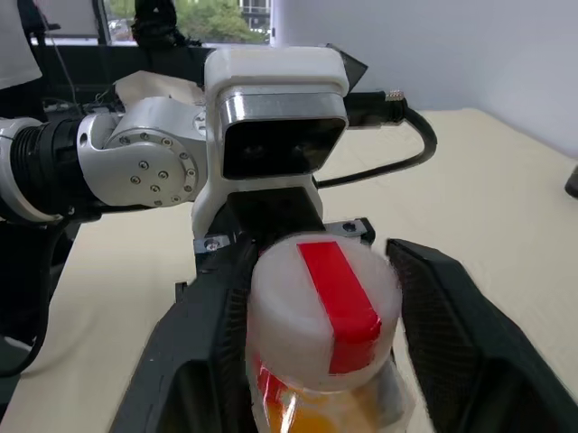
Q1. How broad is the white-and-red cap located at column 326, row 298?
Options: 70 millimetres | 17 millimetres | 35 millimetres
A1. 35 millimetres

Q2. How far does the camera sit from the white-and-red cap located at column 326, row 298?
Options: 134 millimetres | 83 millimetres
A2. 83 millimetres

